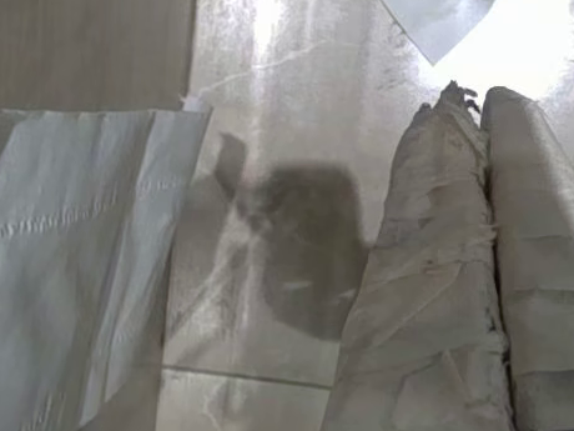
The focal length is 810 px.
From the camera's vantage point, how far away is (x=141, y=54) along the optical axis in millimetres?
502

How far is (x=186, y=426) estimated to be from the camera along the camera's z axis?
0.627 metres

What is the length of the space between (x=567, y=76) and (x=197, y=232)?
29.2cm

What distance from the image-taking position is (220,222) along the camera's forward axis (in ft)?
1.982

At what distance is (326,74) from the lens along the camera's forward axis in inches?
22.94

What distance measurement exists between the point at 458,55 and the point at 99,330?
1.320 feet

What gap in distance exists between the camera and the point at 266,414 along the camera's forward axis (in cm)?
61.7

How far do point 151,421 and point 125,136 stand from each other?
438 mm

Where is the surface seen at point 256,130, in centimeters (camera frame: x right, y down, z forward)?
(-1.9, -6.2, 59.5)

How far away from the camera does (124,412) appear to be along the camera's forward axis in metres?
0.566

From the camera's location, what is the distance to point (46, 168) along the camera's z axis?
18.2 centimetres

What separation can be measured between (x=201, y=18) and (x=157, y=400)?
0.931ft

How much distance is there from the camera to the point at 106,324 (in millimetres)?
239

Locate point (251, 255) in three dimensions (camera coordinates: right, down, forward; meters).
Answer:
(-0.023, 0.029, 0.604)

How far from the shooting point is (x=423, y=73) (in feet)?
1.871

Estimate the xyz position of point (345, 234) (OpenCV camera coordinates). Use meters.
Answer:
(0.045, 0.014, 0.593)
